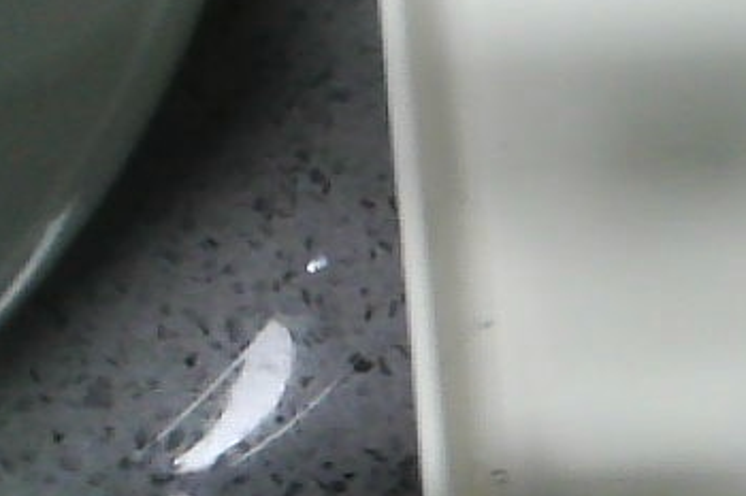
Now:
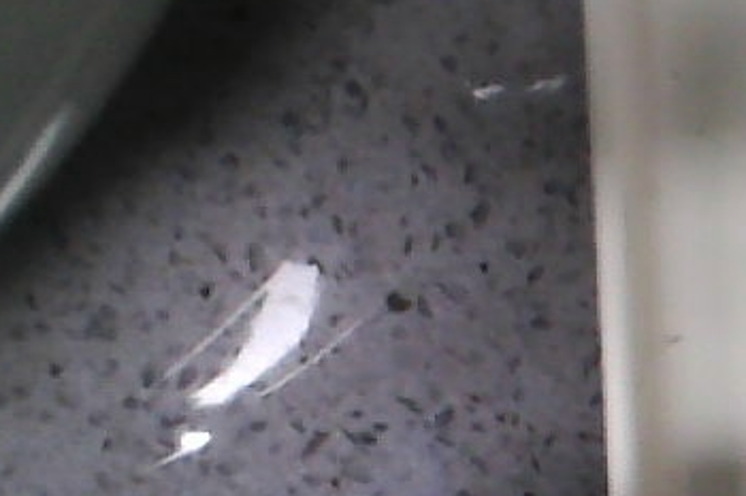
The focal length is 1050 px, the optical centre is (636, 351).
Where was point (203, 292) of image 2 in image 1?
[188, 362]
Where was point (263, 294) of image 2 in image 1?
[241, 362]
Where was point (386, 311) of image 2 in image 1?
[352, 372]
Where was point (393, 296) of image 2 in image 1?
[356, 359]
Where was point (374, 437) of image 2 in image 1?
[344, 485]
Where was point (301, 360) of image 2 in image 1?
[277, 420]
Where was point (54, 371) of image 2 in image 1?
[56, 438]
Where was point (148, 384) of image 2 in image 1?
[140, 446]
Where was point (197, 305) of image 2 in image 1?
[183, 373]
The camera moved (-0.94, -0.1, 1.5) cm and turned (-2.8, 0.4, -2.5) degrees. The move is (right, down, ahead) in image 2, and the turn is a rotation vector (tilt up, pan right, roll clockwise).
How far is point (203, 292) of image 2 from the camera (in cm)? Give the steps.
Match in image 1: (188, 362)
Lens distortion: small
Without the rotation = (188, 362) rotated by (2.8, -0.4, 2.5) degrees = (180, 291)
Parallax in x = 180 - 203 = -23 px
Pixels from centre = 180 - 636 = -456 px
Depth = (focal length * move right - pixels from centre * move ahead) / parallax = (1050 * (-0.94) - (-456) * 1.5) / (-23) = (-987 - (-684)) / (-23) = -303 / (-23) = 13.2 cm
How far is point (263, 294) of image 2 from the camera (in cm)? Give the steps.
Match in image 1: (241, 362)
Lens distortion: small
Without the rotation = (241, 362) rotated by (2.8, -0.4, 2.5) degrees = (233, 293)
Parallax in x = 233 - 263 = -30 px
Pixels from centre = 233 - 636 = -403 px
Depth = (focal length * move right - pixels from centre * move ahead) / parallax = (1050 * (-0.94) - (-403) * 1.5) / (-30) = (-987 - (-604.5)) / (-30) = -382.5 / (-30) = 12.8 cm
